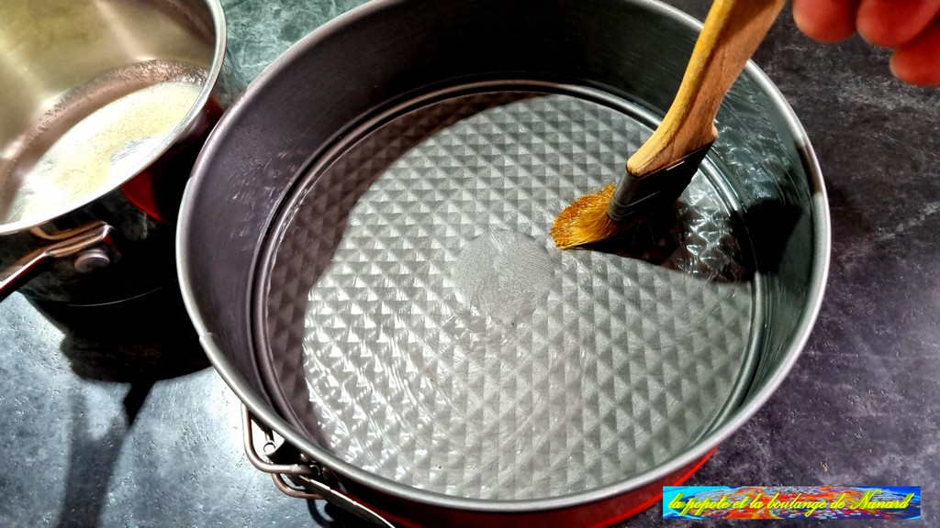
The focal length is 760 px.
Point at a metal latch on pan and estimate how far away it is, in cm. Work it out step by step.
Pixel: (300, 473)
Opposite edges: (241, 427), (394, 527)
Size in the image = √((394 - 241)² + (527 - 427)²) = 183 px
Actual size ≈ 7.4 cm
Depth = focal length × actual size / size in the image = 760 × 7.4 / 183 = 30.7 cm
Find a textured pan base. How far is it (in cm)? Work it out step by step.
Pixel: (497, 304)
Opposite edges: (264, 278), (749, 327)
Size in the image = √((749 - 264)² + (327 - 278)²) = 487 px
Actual size ≈ 23.7 cm
Depth = focal length × actual size / size in the image = 760 × 23.7 / 487 = 37.0 cm
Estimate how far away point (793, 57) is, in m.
0.444
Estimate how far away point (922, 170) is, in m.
0.402
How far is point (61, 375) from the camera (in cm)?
37.7
